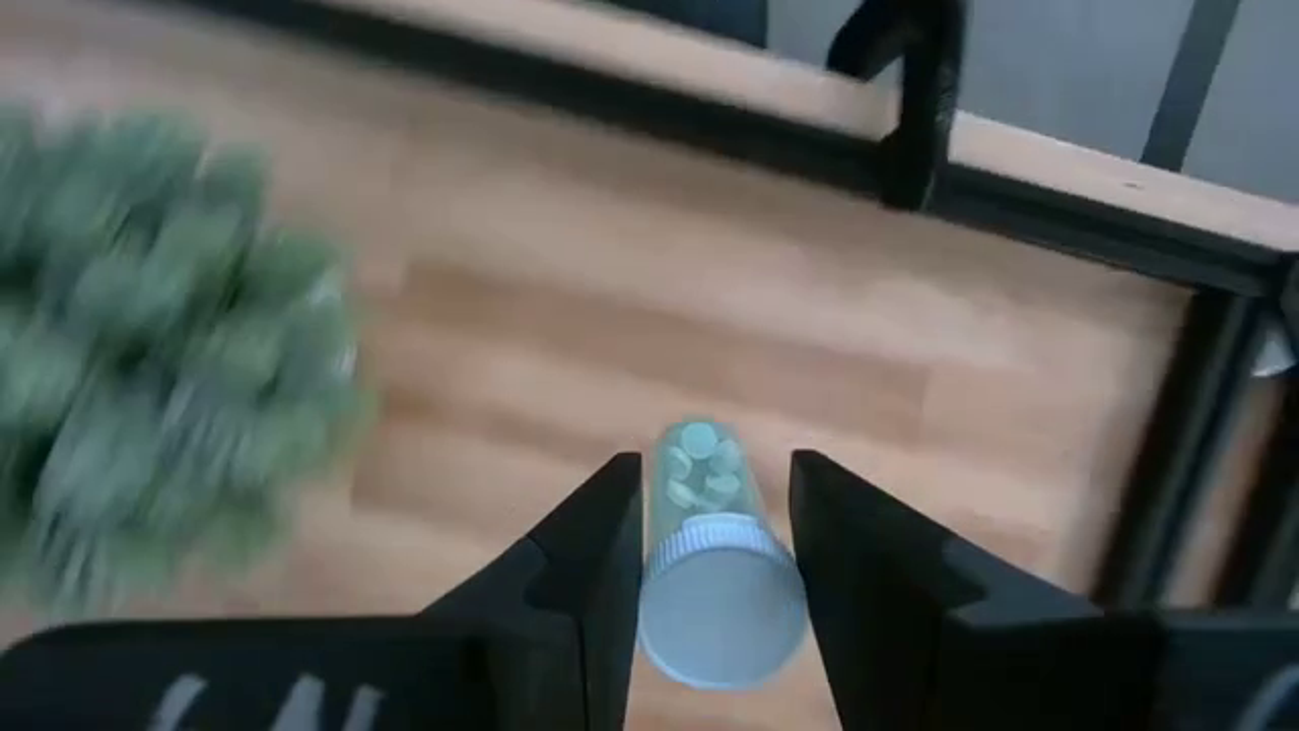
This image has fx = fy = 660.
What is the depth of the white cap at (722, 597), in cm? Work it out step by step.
Real span ≈ 2.8 cm
Endpoints: (722, 514), (722, 689)
Apparent span = 689 - 514 = 175 px
Depth = focal length × real span / apparent span = 660 × 2.8 / 175 = 10.6 cm
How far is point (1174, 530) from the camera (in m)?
0.285
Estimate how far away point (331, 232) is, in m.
0.270
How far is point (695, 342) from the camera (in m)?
0.282
